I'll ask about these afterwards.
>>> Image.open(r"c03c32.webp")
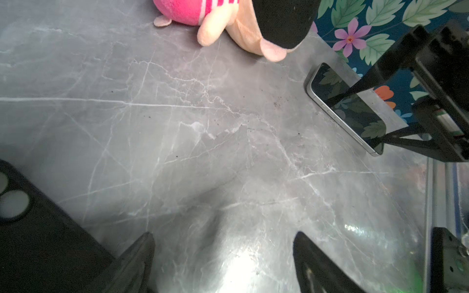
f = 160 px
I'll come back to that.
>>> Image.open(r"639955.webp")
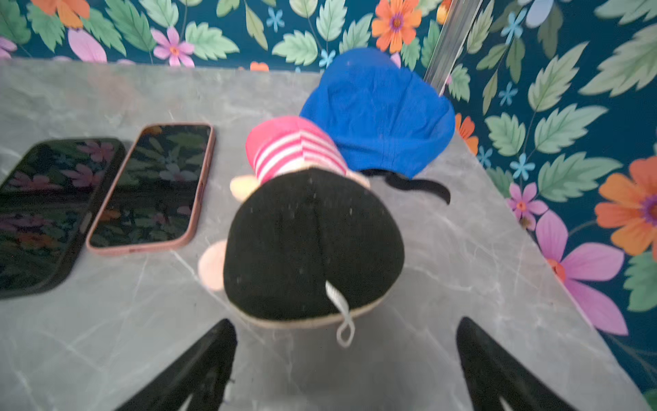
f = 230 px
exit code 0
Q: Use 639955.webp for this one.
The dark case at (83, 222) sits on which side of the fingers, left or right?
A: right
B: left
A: B
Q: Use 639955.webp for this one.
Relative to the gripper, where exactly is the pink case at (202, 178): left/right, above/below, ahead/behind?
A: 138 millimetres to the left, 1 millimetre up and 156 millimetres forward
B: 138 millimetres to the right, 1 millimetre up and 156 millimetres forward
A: A
